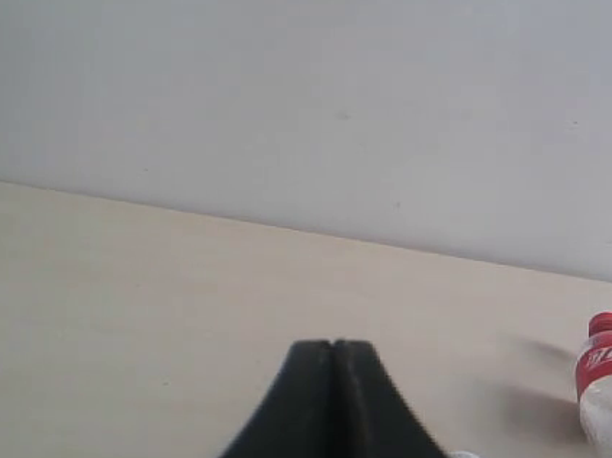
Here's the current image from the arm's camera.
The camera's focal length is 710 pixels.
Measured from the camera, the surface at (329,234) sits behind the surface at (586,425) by 29 cm.
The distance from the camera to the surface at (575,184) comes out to 74 cm.
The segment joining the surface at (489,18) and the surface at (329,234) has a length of 26 cm.
